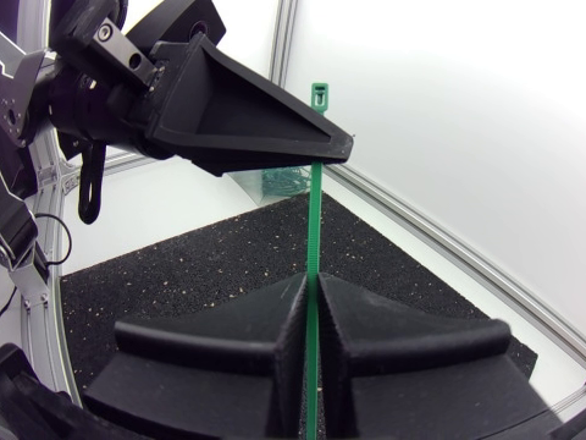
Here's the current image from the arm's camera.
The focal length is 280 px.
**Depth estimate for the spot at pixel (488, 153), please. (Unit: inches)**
16.5

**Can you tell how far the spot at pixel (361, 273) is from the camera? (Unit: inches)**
17.9

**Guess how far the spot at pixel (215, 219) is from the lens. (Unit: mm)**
542

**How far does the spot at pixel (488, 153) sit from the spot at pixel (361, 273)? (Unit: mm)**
333

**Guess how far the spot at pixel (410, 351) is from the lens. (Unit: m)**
0.037

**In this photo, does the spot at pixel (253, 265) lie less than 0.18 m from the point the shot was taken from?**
no

